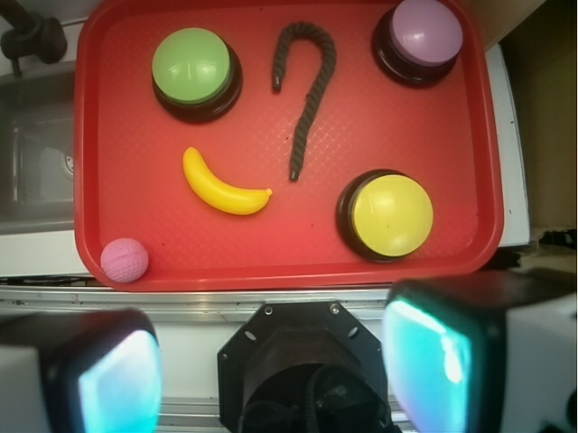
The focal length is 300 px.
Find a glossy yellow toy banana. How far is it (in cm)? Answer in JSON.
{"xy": [224, 185], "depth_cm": 28.7}
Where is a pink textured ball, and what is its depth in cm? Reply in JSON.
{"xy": [125, 260], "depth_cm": 26.6}
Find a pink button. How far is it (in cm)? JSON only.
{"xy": [424, 31], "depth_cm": 27.6}
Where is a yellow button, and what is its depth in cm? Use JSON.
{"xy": [390, 216], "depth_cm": 26.1}
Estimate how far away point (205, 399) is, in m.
0.302
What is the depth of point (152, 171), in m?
0.295
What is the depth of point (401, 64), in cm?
29.2
